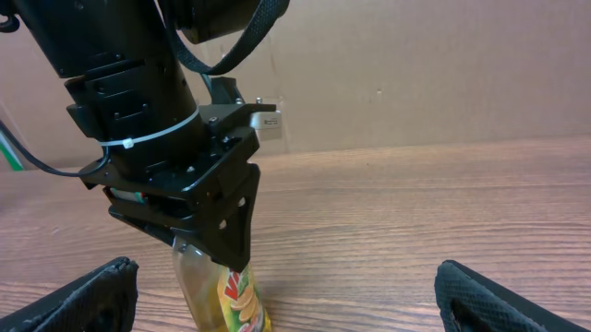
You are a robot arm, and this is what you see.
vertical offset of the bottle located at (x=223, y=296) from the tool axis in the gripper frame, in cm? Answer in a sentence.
The TCP, moving up or down in the end effector's frame to center on the bottle located at (x=223, y=296), needs to go 10.3 cm down.

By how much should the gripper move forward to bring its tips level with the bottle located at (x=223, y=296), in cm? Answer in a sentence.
Depth-wise, along the approach, the bottle located at (x=223, y=296) lies in front of the fingers by 8.3 cm.

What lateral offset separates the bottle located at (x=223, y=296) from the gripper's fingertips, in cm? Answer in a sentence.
To be in line with the bottle located at (x=223, y=296), the fingertips should slide 5.0 cm to the left.

